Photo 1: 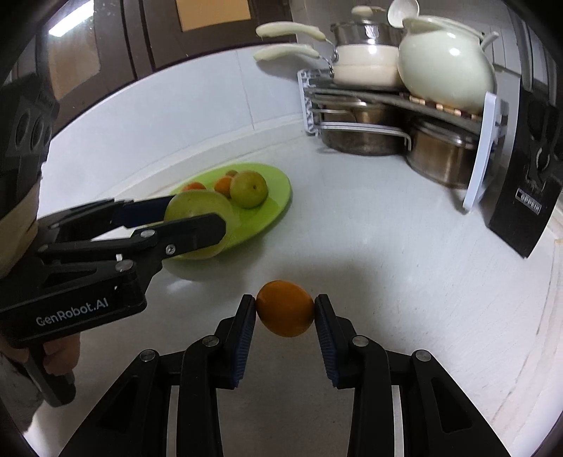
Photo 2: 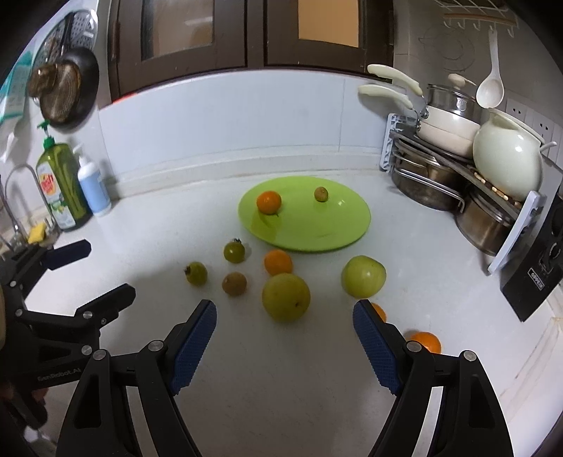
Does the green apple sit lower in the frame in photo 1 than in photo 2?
no
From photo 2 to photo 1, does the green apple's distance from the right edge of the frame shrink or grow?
grow
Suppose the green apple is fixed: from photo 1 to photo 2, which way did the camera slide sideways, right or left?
left
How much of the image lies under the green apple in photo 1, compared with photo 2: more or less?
more
